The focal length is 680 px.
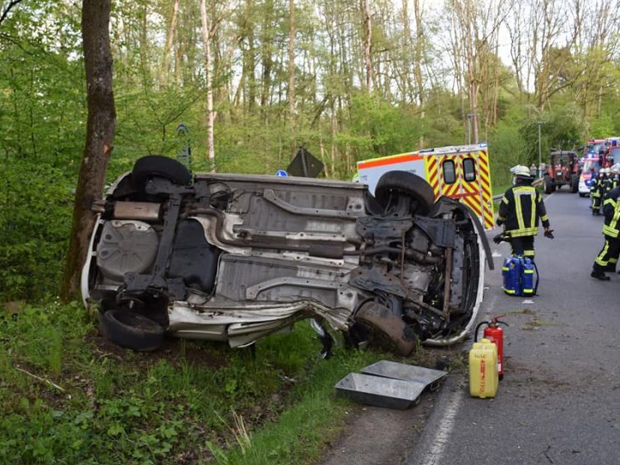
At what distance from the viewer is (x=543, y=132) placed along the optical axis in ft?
166

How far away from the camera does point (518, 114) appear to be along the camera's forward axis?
55.5 m

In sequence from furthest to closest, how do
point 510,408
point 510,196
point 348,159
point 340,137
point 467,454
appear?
point 348,159 → point 340,137 → point 510,196 → point 510,408 → point 467,454

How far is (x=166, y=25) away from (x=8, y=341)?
83.8 ft

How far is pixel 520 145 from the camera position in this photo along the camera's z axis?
4865cm

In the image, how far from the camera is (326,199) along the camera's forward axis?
626cm

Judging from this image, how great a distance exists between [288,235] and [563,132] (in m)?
48.8

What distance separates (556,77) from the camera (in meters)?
57.8

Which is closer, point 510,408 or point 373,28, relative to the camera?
point 510,408

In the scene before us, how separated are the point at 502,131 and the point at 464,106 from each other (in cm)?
471

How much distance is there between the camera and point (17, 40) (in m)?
8.27

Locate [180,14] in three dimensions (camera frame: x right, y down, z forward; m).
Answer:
(-6.24, -10.50, 32.59)

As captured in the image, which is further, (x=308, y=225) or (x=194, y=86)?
(x=194, y=86)

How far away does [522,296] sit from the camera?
9.66 meters

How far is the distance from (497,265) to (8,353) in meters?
9.40

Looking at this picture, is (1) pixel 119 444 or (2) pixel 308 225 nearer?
(1) pixel 119 444

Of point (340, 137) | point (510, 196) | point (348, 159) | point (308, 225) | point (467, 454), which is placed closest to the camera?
point (467, 454)

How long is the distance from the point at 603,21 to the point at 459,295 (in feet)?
188

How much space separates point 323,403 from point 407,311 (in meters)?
1.17

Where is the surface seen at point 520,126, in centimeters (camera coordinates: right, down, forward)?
(1575, -796, 5109)

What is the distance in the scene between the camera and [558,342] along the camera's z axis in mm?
7029

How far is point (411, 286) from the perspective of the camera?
19.6 feet

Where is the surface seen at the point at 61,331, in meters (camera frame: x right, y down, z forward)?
(-2.06, 0.82, 5.60)
